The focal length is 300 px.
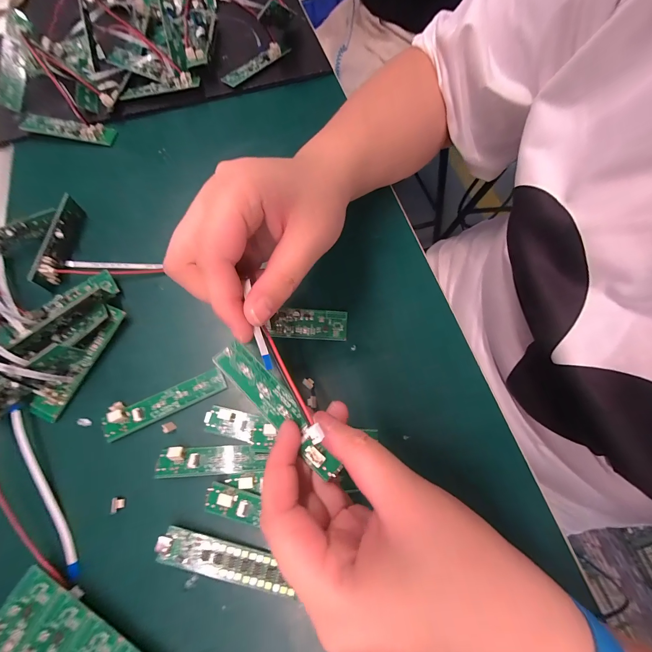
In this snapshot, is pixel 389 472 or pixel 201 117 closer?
pixel 389 472

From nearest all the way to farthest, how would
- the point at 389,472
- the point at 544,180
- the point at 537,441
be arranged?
the point at 389,472 → the point at 544,180 → the point at 537,441

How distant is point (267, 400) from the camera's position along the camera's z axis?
15.3cm

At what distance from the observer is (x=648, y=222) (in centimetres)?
15.4

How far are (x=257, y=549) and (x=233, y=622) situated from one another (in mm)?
37

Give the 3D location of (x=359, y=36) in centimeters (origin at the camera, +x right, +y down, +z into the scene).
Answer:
(6.1, -52.6, 54.0)

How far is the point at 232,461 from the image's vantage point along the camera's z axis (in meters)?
0.19

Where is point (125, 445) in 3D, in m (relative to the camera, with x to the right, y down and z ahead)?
(-0.136, 0.081, 0.201)

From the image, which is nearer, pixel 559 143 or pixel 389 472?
pixel 389 472

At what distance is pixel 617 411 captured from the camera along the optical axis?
0.526ft

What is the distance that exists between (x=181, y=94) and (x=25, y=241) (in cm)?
21.1

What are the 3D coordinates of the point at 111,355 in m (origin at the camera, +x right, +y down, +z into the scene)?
(-0.163, 0.022, 0.225)

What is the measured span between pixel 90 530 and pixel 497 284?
1.236 feet

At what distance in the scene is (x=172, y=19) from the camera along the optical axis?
12.03 inches

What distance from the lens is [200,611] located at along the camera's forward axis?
0.558ft

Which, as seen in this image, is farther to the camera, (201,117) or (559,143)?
(201,117)

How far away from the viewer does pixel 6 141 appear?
302mm

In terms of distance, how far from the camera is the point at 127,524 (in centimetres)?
18.3

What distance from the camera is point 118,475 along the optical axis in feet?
0.64

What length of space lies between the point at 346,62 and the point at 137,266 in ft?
1.80

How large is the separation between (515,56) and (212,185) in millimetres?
219

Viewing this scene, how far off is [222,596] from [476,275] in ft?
1.21

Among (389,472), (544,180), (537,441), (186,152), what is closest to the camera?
(389,472)
